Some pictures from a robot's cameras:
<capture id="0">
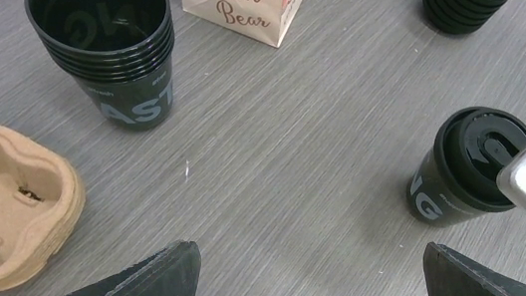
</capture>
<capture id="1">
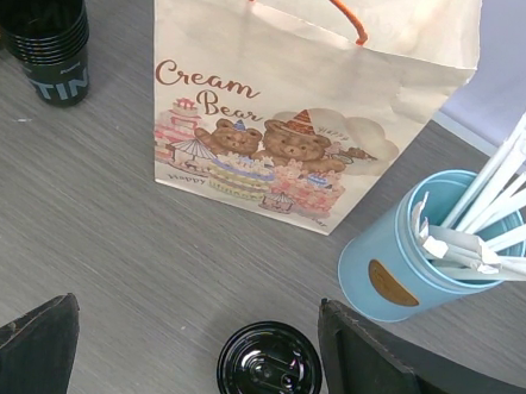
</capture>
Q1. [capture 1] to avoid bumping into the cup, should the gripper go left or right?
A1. Left

